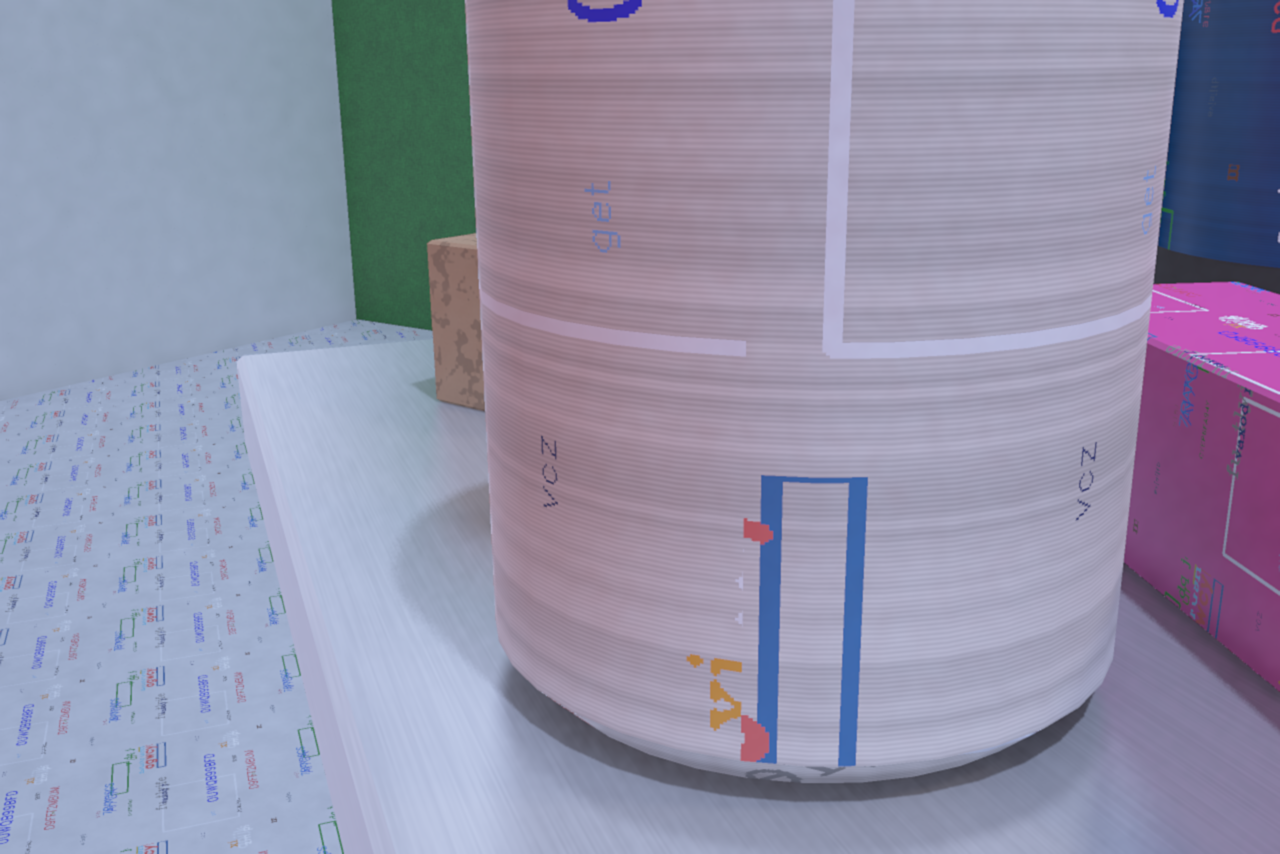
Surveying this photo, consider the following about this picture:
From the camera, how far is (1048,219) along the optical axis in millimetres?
130

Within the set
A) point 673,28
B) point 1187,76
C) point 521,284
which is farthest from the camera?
point 1187,76

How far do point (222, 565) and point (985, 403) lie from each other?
7.598 feet

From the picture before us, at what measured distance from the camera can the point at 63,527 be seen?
2486 millimetres

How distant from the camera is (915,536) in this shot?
0.135 m

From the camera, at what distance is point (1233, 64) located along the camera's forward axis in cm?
26.6

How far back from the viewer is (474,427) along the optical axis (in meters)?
0.298

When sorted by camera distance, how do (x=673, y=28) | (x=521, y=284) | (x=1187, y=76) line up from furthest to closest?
1. (x=1187, y=76)
2. (x=521, y=284)
3. (x=673, y=28)

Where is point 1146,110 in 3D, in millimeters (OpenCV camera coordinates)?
(56, -35, 136)

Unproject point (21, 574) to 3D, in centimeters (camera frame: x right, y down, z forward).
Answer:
(-112.7, 26.9, 225.8)

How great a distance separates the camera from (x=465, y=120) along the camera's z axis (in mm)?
3947

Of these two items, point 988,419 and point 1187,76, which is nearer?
point 988,419

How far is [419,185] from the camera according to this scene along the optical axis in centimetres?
412.9

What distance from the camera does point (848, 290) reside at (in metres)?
0.127

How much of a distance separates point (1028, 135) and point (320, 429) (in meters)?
0.210

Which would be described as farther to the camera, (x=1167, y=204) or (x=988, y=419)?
(x=1167, y=204)

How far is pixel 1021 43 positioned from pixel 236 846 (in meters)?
1.534

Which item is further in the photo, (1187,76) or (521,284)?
(1187,76)

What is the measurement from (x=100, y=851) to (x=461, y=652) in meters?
1.488

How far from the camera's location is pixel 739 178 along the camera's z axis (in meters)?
0.125

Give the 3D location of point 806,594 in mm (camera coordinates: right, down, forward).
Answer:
(18, 18, 137)

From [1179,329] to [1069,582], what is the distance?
80mm
